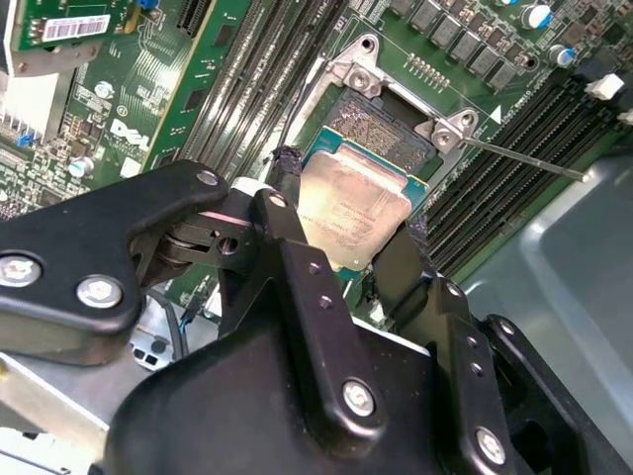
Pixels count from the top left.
distance camera to the spot at pixel (565,312)	16 cm
depth at the spot at pixel (575,457)	8 cm
depth to the spot at pixel (497,329)	11 cm
